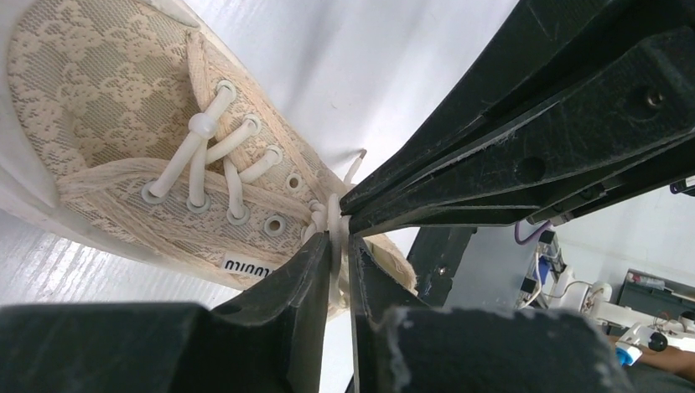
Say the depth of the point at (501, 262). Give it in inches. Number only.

24.7

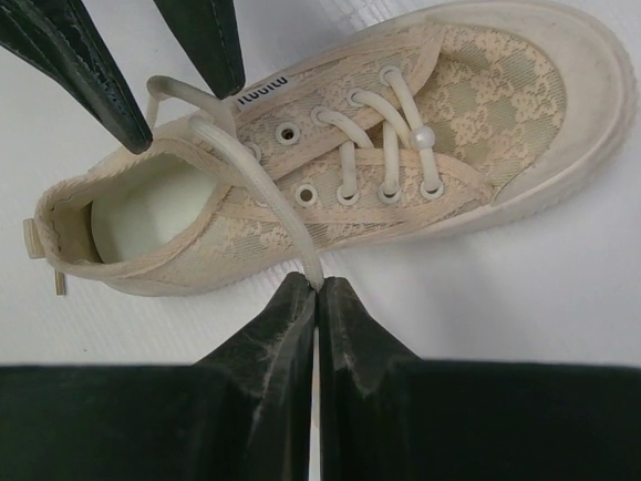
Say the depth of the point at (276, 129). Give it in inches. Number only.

6.9

